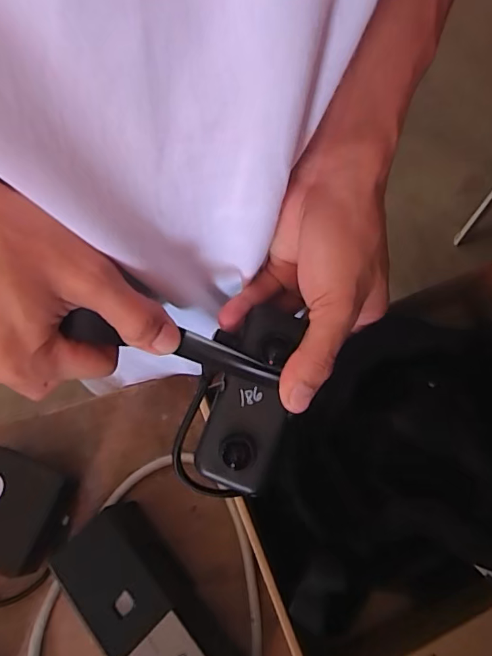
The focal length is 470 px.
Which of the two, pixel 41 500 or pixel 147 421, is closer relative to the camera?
pixel 41 500

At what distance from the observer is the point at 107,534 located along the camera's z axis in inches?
14.22

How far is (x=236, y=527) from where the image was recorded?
39.0 cm

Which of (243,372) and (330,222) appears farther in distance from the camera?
(243,372)

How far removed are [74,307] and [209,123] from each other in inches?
4.32

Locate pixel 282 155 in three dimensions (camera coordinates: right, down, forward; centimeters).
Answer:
(1.7, -8.1, 21.4)

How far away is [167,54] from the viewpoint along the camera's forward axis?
173 mm

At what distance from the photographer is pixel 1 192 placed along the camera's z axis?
0.731 feet

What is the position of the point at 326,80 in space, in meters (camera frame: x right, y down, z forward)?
(0.035, -0.110, 0.198)

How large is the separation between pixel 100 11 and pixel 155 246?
0.114 m

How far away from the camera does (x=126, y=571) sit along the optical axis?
34.7 centimetres

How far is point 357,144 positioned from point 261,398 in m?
0.150

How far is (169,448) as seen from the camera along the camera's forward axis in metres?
0.428

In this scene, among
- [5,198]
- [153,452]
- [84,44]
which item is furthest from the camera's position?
[153,452]

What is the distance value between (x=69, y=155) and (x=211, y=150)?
61 millimetres

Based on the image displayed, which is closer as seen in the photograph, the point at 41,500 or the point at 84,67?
the point at 84,67

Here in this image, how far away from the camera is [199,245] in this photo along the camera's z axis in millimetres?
267

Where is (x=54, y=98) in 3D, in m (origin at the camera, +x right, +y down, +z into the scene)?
(-0.072, -0.088, 0.177)

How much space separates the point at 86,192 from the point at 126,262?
0.134ft

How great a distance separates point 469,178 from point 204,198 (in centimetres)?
149.5

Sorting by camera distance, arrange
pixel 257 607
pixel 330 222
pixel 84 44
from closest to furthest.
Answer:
pixel 84 44, pixel 330 222, pixel 257 607

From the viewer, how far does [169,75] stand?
0.592 ft

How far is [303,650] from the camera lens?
0.310 m
